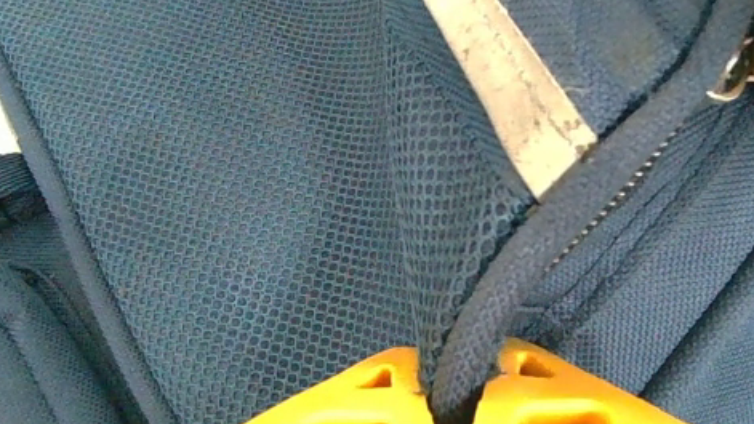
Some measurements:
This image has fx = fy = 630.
Calculate the gripper-frame translation, excluding approach, that aligns the gripper with the grey-white strip near 482,39. Answer: Aiming the tool tip at the grey-white strip near 482,39 without moving forward requires 0 cm right and 5 cm up.
How much farther forward along the approach axis is the backpack near 210,87 than the fingertips? Answer: To be level with the backpack near 210,87, the gripper must still advance 7 cm.
To grab the backpack near 210,87, do I steer left or right? Answer: With respect to the fingers, the backpack near 210,87 is located on the left.
Find the gripper-frame vertical offset from the pointing axis to the backpack near 210,87. Answer: Seen from the wrist camera, the backpack near 210,87 sits off the gripper axis vertically, at 2 cm up.
